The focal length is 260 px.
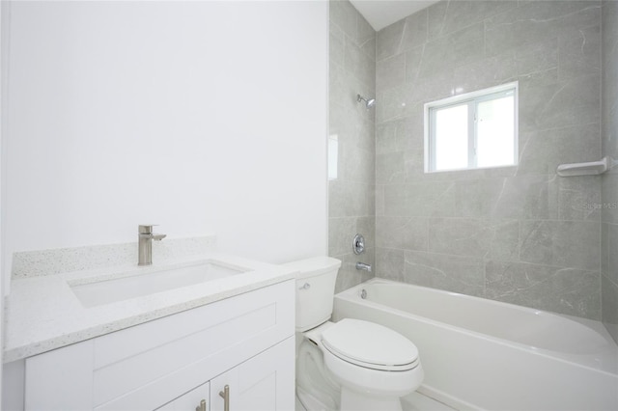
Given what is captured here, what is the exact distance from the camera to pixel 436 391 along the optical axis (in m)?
1.44

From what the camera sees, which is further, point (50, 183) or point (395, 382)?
point (395, 382)

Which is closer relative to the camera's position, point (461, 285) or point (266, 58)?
point (266, 58)

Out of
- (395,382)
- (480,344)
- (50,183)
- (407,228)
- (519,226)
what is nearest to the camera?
(50,183)

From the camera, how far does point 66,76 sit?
2.71 feet

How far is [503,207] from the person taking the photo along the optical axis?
181cm

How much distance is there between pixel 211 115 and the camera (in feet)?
3.94

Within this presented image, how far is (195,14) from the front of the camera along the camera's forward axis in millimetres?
1146

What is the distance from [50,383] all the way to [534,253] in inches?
91.1

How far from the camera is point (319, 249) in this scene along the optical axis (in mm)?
1813

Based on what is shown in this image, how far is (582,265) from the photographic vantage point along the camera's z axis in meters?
1.55

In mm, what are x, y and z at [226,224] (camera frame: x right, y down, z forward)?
(-408, 93, 1261)

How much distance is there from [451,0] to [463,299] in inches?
91.7

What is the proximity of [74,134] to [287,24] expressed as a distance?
1318mm

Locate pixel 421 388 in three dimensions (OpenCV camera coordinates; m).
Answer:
(0.66, 1.08, 1.50)

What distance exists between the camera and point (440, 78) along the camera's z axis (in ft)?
6.79

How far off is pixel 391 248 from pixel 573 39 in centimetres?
183

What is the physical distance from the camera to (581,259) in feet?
5.09

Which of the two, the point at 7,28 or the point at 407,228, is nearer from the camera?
the point at 7,28

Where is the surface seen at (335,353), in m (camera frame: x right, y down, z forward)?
(0.12, 0.68, 1.17)

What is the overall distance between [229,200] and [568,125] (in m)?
2.10

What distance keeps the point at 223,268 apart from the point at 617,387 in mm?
1639

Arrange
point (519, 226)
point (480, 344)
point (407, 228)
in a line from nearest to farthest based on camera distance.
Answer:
point (480, 344), point (519, 226), point (407, 228)
